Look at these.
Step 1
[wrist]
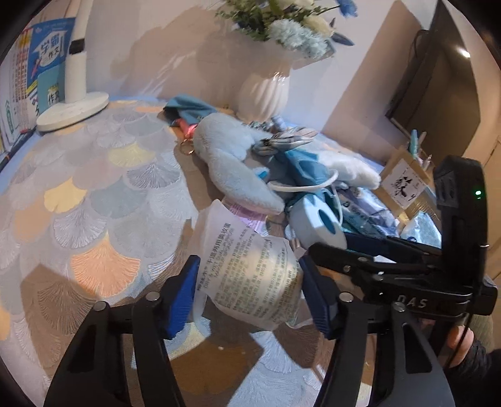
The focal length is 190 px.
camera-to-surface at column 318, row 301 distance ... 7.7 centimeters.
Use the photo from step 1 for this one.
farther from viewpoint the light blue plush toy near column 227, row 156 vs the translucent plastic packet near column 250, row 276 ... The light blue plush toy.
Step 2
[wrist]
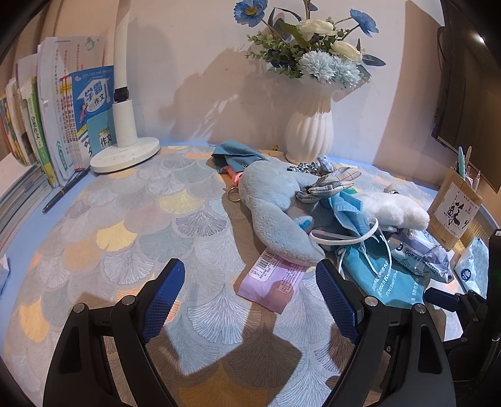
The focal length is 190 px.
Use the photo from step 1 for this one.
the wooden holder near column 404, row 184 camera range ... 25.7 centimeters.
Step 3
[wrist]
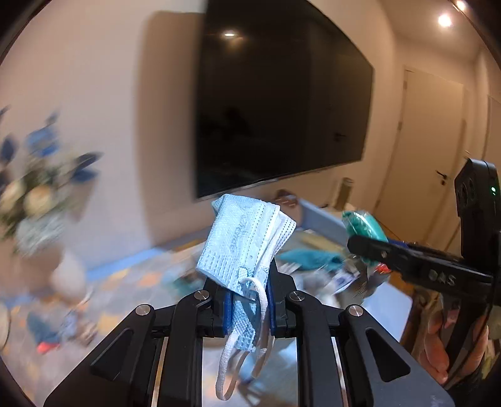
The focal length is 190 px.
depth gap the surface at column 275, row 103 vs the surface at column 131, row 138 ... 7.2 centimeters.
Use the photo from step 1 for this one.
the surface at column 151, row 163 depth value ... 18.1 centimeters.
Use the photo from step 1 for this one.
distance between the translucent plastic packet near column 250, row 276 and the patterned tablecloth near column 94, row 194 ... 15.4 centimeters.
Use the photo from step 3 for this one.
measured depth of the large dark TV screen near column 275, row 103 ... 37.8 centimeters.
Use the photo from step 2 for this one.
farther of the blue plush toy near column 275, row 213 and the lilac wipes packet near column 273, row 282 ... The blue plush toy.
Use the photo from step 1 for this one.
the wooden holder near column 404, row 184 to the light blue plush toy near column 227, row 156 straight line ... 30.7 centimeters.
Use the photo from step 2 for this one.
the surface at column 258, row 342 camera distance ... 11.4 centimeters.
